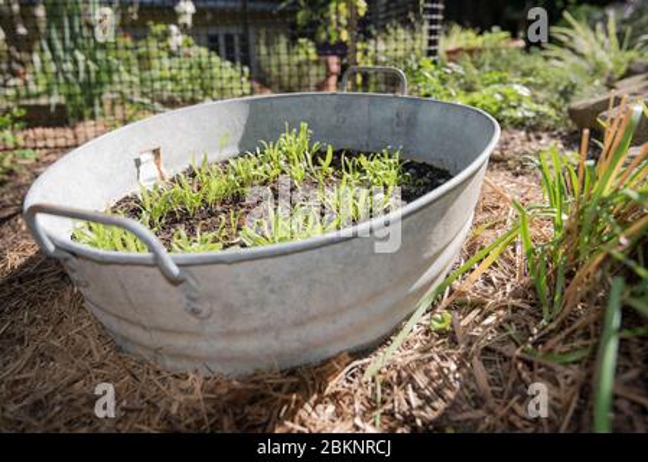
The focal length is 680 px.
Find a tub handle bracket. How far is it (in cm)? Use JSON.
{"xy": [127, 225], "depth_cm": 76.8}
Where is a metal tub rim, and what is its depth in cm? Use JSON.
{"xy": [293, 244], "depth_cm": 77.7}
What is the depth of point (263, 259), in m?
0.782
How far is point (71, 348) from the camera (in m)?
1.039
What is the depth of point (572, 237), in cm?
96.6
